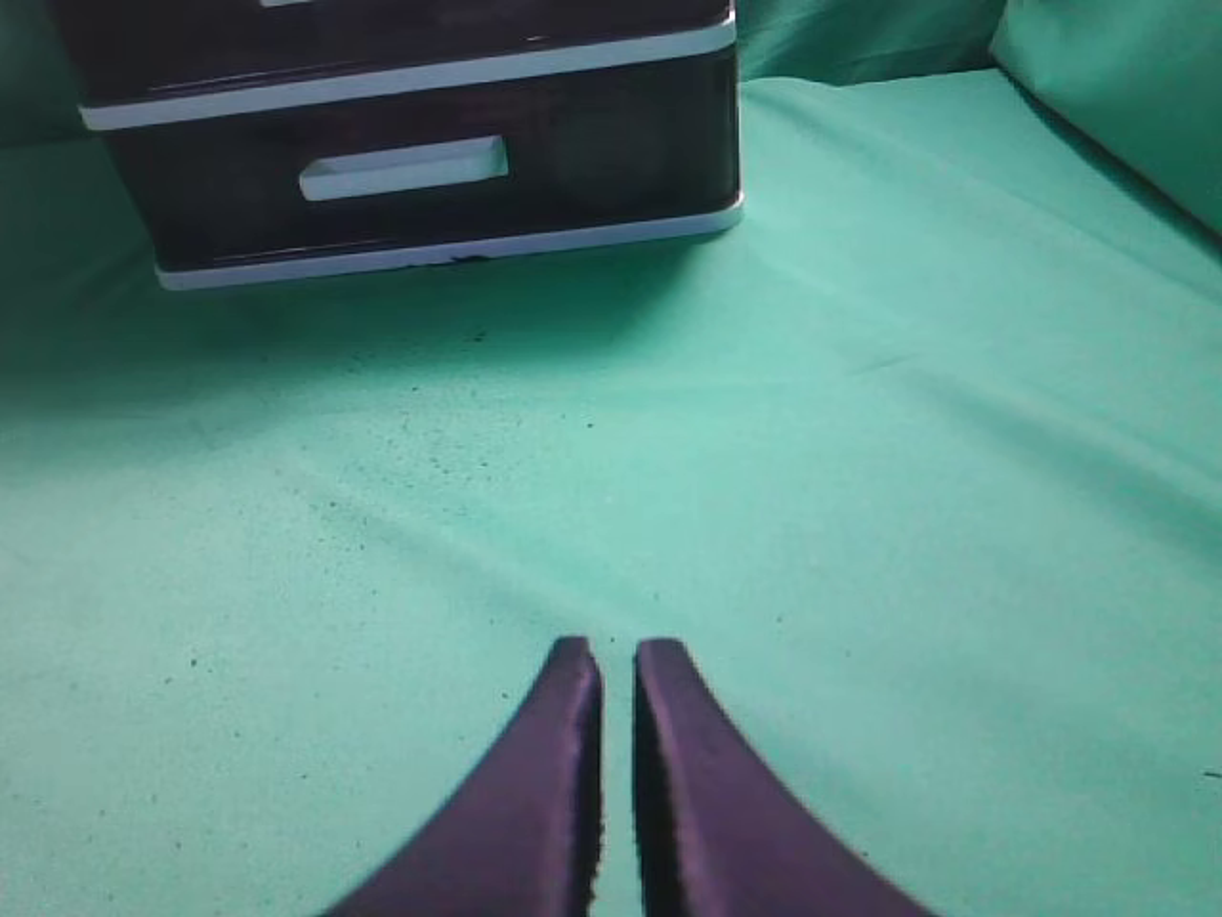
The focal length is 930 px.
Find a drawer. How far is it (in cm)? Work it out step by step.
Location: (621, 144)
Endpoints: (140, 208), (736, 128)
Size in pixels = √((736 − 140)² + (208 − 128)²) = 601 px
True size ≈ 32.0 cm
Distance from the camera = focal length × true size ÷ size in pixels = 930 × 32.0 ÷ 601 = 49.5 cm
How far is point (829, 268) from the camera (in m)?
0.443
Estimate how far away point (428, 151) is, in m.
0.463
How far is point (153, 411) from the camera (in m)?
0.427
